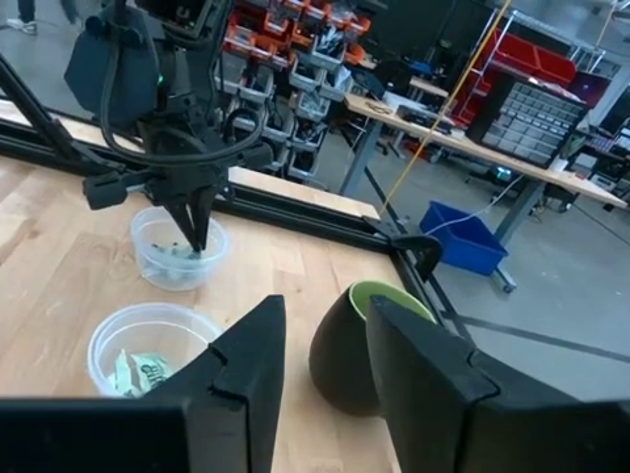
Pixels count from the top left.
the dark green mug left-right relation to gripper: right
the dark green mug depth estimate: 0.36 m
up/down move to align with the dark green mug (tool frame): 0.17 m down
